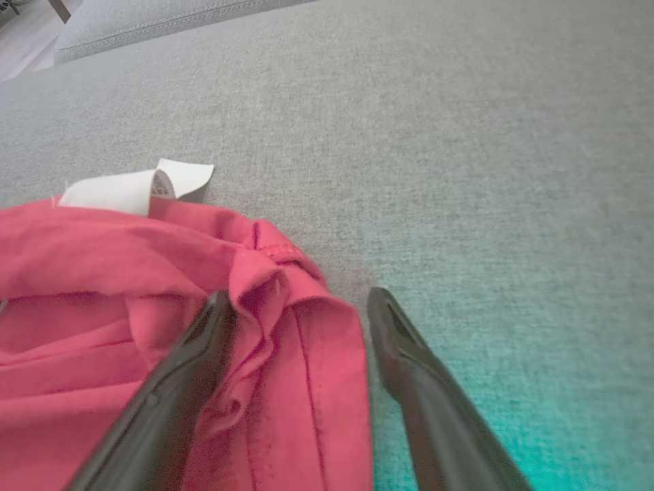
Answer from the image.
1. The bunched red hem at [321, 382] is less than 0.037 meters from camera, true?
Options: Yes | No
No
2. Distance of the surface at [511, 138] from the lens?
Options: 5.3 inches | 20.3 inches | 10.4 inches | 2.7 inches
5.3 inches
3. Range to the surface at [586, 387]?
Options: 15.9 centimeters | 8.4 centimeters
8.4 centimeters
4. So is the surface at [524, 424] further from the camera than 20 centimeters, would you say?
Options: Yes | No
No
